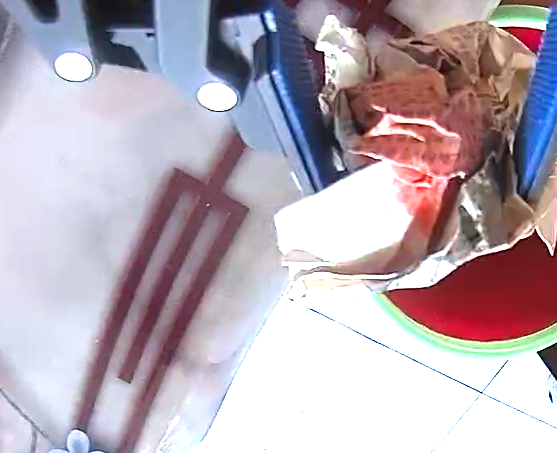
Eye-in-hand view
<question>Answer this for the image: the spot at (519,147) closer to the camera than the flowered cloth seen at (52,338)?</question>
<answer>Yes.</answer>
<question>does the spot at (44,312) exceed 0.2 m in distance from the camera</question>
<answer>Yes.</answer>
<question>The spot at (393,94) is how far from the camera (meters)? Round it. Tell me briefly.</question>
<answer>The spot at (393,94) sits 0.10 m from the camera.</answer>
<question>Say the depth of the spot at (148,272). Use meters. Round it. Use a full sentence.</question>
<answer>From where the picture was taken, the spot at (148,272) is about 0.25 m away.</answer>
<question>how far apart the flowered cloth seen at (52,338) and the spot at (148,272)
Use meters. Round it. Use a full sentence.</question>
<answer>The actual distance between the flowered cloth seen at (52,338) and the spot at (148,272) is close to 0.08 m.</answer>
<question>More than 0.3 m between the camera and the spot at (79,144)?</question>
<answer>No.</answer>
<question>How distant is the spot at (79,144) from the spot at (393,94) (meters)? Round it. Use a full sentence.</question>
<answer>The vector from the spot at (393,94) to the spot at (79,144) has a length of 0.18 m.</answer>
